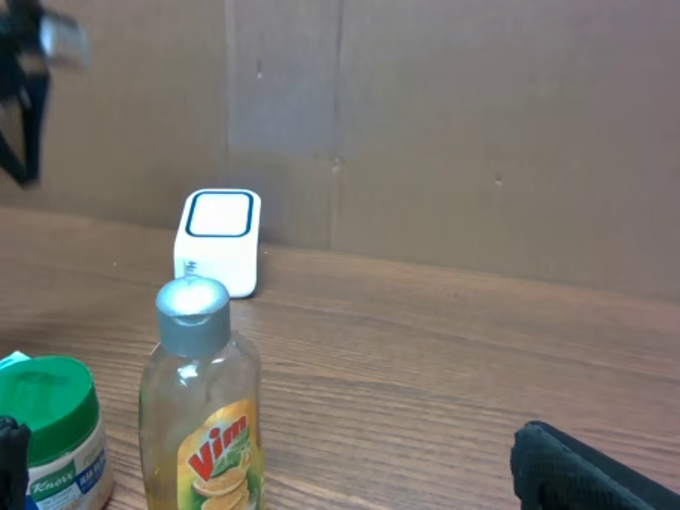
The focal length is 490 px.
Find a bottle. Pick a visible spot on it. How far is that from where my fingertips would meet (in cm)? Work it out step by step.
Where the fingertips would meet: pixel (281, 444), depth: about 9.5 cm
Bottle: pixel (202, 446), depth: about 21.9 cm
Ahead = object depth - fingertip depth = 21.9 - 9.5 = 12.4 cm
Right of the fingertips: about -3.6 cm
Down from the fingertips: about 4.7 cm
Straight-line distance = sqrt(ahead^2 + right^2 + down^2) = sqrt(12.4^2 + (-3.6)^2 + 4.7^2) = 13.7 cm
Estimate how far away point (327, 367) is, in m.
0.423
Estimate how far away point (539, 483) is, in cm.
8.6
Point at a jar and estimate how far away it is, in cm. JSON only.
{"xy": [39, 392], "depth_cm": 26.3}
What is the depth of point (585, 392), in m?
0.395
